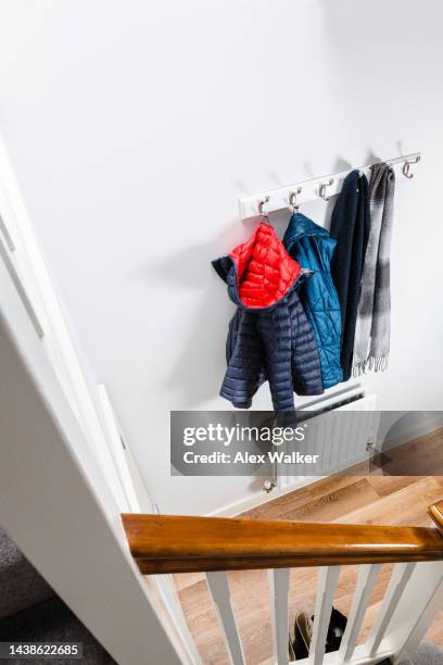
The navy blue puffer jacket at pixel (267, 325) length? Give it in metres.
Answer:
0.684 metres
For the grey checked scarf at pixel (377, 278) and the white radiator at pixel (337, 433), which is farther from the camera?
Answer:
The white radiator
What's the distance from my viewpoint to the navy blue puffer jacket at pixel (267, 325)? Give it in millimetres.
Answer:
2101 millimetres
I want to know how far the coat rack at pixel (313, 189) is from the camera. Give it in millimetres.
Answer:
2070 millimetres
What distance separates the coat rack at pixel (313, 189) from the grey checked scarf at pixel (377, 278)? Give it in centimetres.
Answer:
48.7 centimetres
